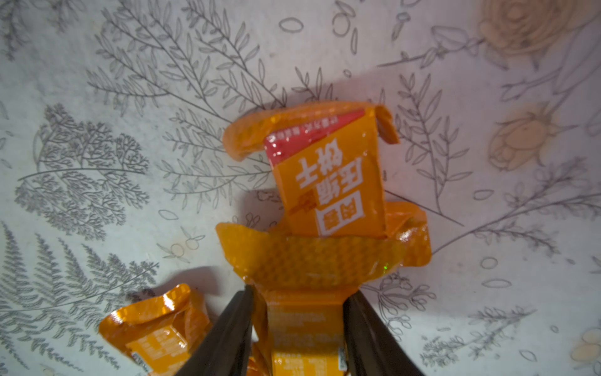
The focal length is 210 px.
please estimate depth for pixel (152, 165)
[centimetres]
Approximately 9 centimetres.

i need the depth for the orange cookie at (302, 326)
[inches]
Approximately 3 inches.

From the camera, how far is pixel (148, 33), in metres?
Approximately 0.08 metres.

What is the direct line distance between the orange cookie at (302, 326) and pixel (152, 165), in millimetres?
Approximately 88 millimetres.

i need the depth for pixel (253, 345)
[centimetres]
Approximately 10 centimetres.

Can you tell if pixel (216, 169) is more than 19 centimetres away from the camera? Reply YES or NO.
NO.

